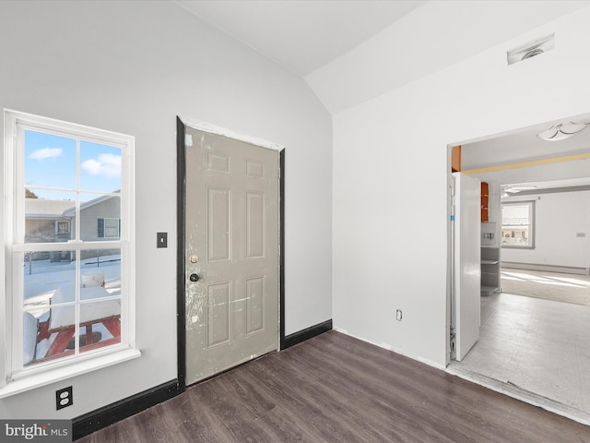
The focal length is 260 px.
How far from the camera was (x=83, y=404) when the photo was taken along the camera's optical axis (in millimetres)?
1719

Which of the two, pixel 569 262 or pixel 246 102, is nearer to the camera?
pixel 246 102

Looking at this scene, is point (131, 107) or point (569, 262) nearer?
point (131, 107)

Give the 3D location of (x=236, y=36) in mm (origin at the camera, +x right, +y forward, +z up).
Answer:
(-583, 2547, 1841)

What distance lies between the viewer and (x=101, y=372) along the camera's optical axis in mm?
1783

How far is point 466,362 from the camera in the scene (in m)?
2.64

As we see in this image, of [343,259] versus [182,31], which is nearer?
[182,31]

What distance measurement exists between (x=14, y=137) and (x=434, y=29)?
3.27 metres

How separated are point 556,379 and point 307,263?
2563 millimetres

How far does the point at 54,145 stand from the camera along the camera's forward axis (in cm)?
170

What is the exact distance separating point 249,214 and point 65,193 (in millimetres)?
1445

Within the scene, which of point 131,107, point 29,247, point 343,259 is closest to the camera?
point 29,247

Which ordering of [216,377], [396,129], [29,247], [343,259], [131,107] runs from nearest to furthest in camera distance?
[29,247], [131,107], [216,377], [396,129], [343,259]

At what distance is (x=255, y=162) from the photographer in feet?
8.99

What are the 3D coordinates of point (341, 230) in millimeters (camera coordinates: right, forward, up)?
(632, 3469, -119)

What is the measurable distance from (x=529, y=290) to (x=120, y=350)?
7.64 metres

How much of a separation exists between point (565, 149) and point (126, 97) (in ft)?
22.1

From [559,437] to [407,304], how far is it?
133cm

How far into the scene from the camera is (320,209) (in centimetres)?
342

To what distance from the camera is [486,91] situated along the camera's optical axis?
2.30m

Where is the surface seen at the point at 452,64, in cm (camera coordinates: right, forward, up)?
(152, 247, 152)

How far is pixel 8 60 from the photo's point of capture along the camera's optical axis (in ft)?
4.88

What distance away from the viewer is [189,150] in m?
2.26
